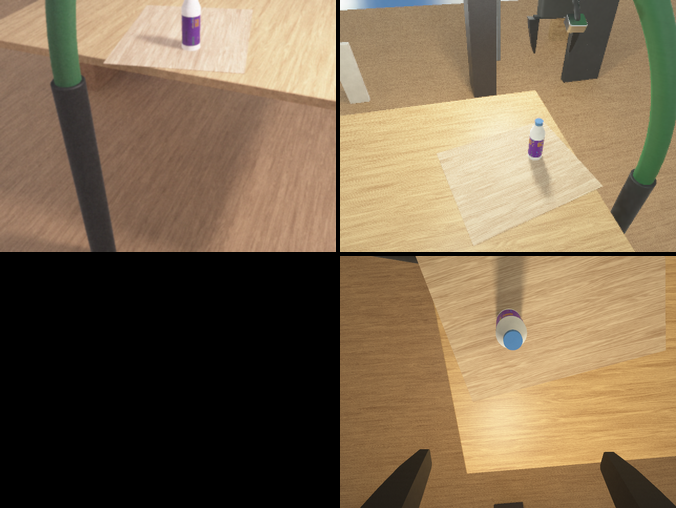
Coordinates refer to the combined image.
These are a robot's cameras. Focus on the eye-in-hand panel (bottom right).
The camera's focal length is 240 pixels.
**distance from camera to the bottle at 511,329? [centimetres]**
37

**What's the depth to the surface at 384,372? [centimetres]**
136

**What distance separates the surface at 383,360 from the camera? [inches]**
52

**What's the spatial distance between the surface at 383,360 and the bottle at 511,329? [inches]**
47

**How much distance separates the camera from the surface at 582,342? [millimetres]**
551

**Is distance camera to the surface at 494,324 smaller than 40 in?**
yes

